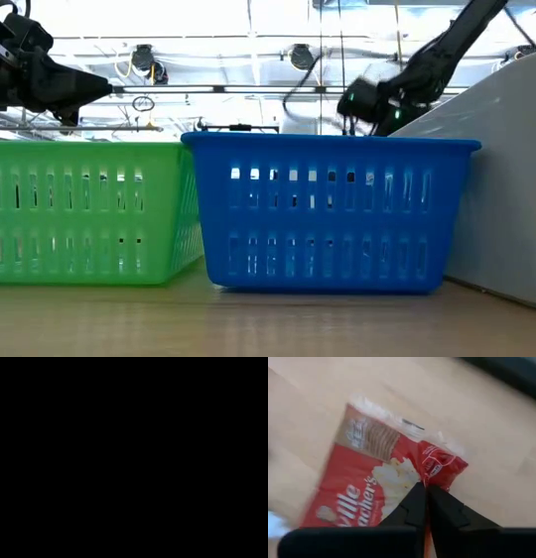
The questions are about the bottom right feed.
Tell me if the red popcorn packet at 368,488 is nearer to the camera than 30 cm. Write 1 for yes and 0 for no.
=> 1
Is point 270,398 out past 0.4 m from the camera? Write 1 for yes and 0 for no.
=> 0
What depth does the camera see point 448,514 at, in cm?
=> about 6.6 cm
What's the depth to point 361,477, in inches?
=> about 5.6 in
